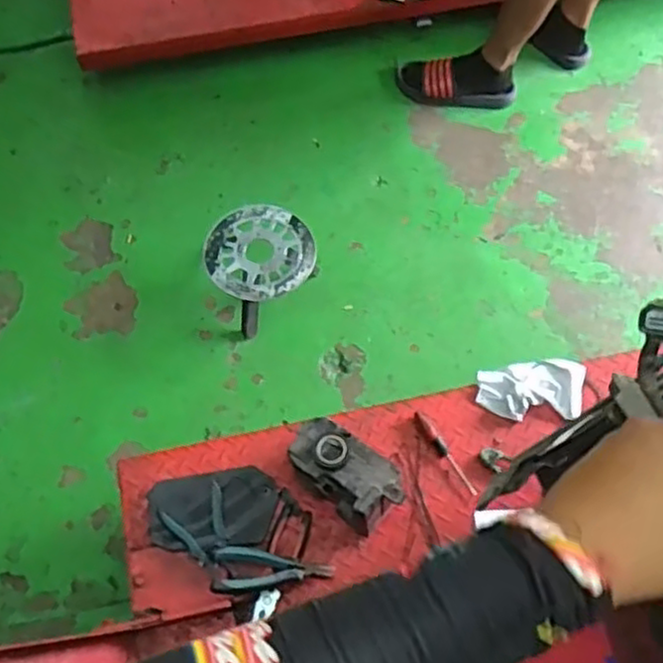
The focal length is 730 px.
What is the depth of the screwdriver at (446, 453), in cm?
121.6
